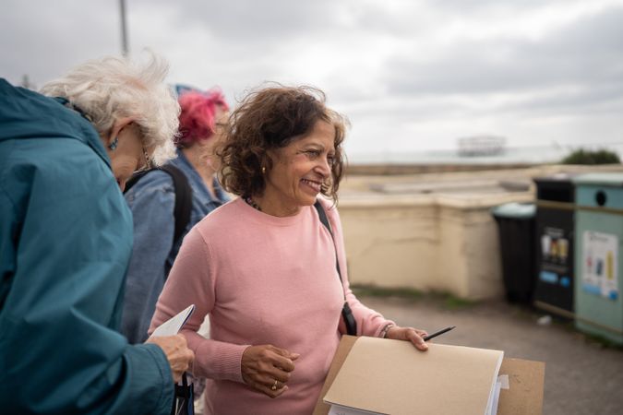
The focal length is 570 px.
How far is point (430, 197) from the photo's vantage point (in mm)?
7156

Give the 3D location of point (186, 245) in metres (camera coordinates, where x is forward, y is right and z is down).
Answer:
(2.00, -0.44, 0.13)

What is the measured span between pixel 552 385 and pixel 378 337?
10.2ft

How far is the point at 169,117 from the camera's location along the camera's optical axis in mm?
1872

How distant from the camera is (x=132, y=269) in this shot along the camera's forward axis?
98.1 inches

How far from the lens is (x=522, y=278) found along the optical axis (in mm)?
6328

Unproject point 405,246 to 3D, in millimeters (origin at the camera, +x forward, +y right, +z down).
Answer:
(7164, 1186, 494)

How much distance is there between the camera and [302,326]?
199 cm

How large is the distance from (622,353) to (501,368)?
3930 mm

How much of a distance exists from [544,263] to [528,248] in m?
0.32

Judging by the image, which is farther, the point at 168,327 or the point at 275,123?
the point at 275,123

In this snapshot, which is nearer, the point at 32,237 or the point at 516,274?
the point at 32,237

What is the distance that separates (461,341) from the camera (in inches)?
215

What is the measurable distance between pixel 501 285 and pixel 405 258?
3.90ft

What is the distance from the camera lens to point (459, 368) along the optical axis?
5.66ft

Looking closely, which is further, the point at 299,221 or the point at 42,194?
the point at 299,221

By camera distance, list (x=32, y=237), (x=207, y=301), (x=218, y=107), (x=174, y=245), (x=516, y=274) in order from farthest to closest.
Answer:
(x=516, y=274), (x=218, y=107), (x=174, y=245), (x=207, y=301), (x=32, y=237)

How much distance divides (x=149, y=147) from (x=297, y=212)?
637 mm

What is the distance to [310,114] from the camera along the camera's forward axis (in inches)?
81.7

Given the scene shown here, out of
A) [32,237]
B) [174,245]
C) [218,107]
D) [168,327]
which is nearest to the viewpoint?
[32,237]

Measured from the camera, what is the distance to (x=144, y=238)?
98.7 inches

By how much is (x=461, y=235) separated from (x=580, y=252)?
1.44 meters

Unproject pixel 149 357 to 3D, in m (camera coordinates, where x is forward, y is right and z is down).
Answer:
(1.37, -0.39, 0.36)
